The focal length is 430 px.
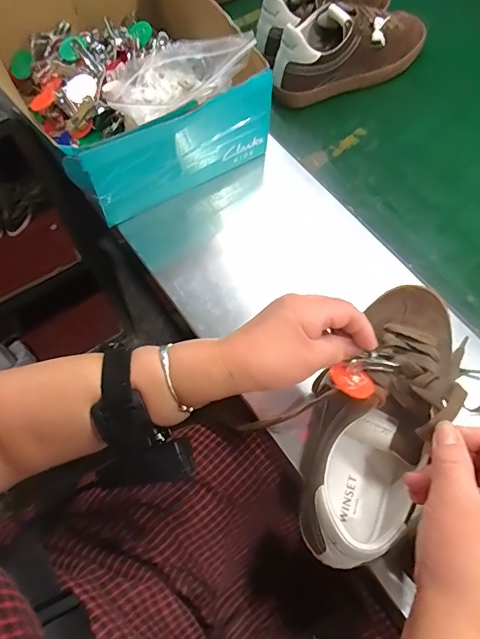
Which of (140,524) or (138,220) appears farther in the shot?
(138,220)

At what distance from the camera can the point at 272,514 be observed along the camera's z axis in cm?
46.3

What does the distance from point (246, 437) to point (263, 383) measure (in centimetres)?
16.2

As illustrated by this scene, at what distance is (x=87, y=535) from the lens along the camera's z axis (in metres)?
0.376

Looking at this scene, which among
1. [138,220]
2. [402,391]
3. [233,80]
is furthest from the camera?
[138,220]

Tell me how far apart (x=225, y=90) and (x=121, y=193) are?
151 millimetres

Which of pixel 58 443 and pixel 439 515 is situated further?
pixel 58 443

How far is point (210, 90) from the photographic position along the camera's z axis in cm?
43.0

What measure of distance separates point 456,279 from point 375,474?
27.3cm

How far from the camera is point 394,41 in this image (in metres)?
0.615

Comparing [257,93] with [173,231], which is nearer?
[257,93]

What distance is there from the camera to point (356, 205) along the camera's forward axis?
549mm

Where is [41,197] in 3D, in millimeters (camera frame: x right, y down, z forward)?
(-417, -255, 905)

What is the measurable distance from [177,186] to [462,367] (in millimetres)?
367

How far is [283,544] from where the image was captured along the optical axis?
472 millimetres

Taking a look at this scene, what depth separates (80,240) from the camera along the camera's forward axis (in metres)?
1.015

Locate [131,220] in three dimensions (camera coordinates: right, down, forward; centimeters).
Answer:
(-12.8, -11.6, 50.6)

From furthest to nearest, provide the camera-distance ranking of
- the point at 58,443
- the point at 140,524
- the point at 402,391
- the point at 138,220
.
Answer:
the point at 138,220 → the point at 140,524 → the point at 402,391 → the point at 58,443

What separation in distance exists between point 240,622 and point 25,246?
776 millimetres

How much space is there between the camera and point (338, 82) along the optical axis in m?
0.617

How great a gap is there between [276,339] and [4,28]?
54.0cm

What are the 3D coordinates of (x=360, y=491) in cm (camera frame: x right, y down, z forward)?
(9.9, 14.1, 34.8)

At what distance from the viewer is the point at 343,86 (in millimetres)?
627
